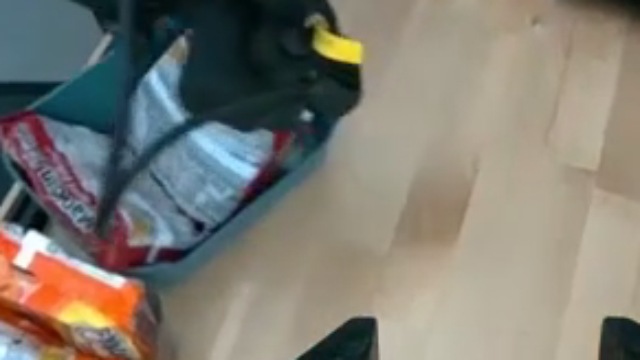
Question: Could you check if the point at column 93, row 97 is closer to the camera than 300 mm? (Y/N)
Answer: N

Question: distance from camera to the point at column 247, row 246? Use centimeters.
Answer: 54.3 cm

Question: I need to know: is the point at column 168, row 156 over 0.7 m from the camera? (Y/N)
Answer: N

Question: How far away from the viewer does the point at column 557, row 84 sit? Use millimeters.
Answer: 606 mm

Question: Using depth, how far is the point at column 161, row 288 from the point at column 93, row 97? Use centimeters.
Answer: 14.2 cm

